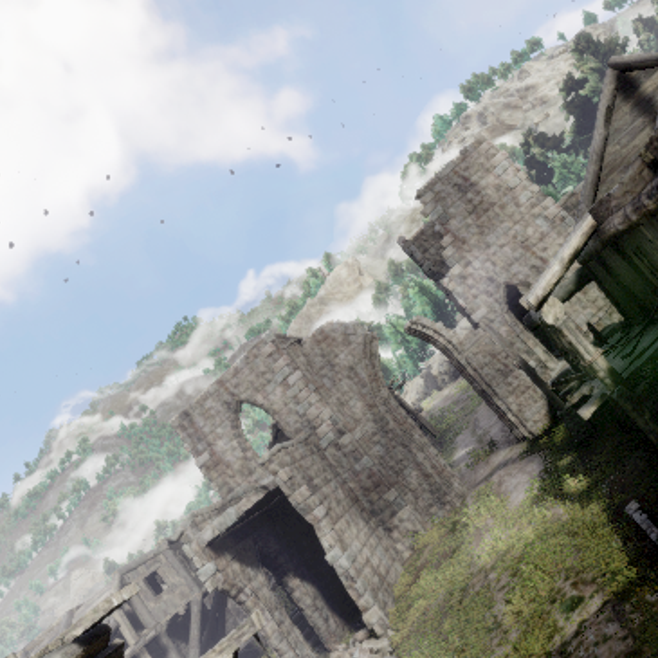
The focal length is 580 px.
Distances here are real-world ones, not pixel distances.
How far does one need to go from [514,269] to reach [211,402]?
47.5 feet

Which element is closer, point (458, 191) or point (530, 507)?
point (530, 507)

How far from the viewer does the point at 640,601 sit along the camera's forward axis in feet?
33.7

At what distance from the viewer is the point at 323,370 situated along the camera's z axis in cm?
2590

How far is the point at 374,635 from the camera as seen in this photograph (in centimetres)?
1947

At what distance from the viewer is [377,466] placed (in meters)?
24.8

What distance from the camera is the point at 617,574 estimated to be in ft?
36.2

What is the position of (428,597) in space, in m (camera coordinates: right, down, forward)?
(3.12, 8.07, 18.76)

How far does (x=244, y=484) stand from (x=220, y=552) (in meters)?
5.28

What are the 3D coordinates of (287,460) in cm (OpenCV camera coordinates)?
(-138, 454, 2168)

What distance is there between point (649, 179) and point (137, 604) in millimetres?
28731

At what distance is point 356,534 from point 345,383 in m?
6.20

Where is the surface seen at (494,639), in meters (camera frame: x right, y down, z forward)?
(3.66, 6.64, 13.31)

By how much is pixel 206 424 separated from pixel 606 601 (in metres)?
18.9

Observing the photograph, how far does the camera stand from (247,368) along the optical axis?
26409 millimetres

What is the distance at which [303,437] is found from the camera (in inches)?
963

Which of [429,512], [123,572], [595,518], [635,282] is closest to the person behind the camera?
[635,282]

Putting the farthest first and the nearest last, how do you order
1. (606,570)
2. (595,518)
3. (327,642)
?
(327,642), (595,518), (606,570)

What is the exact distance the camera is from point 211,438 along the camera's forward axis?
26.7m

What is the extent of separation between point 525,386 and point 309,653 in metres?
12.2

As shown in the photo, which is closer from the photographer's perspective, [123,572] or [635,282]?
[635,282]

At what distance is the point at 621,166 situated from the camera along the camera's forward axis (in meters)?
16.3

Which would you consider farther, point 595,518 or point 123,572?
point 123,572
